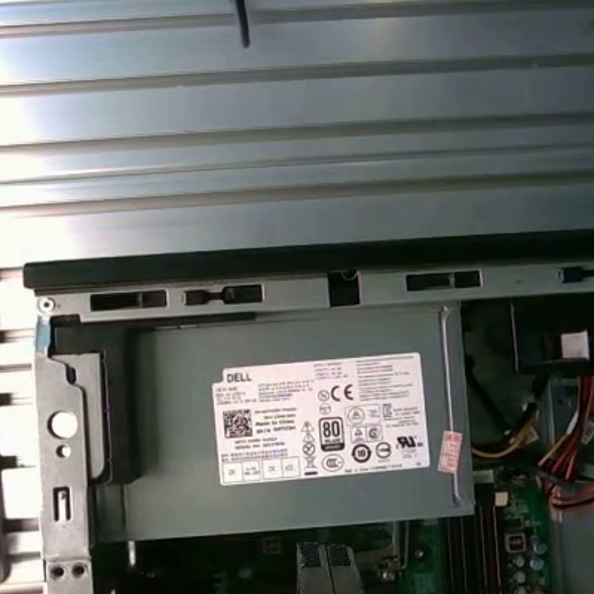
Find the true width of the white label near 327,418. About 4.2 centimeters.
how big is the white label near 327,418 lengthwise About 7.7 centimeters.
